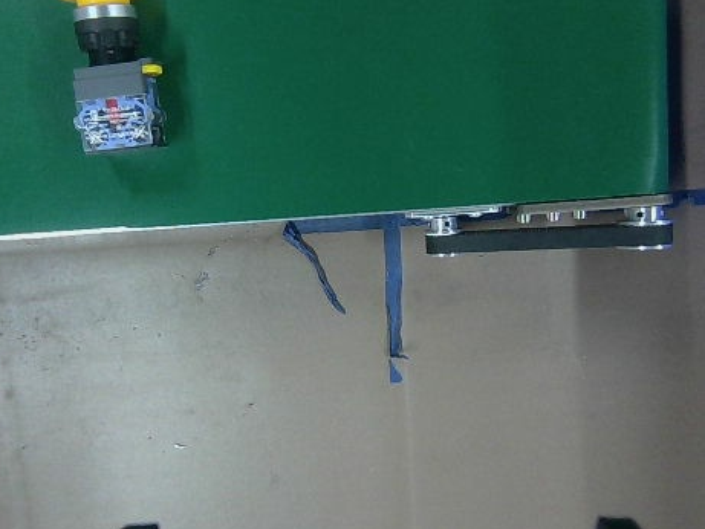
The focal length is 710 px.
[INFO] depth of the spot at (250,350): 442 millimeters
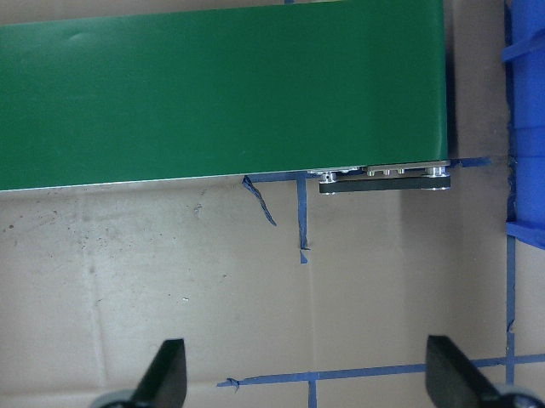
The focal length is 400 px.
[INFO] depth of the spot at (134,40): 361 millimeters
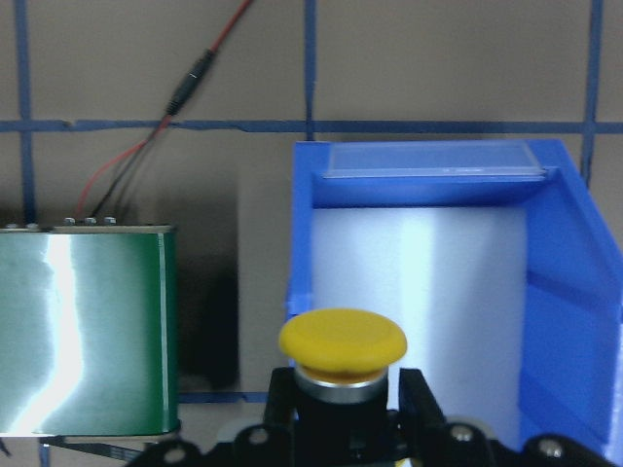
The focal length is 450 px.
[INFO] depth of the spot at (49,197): 387 millimeters
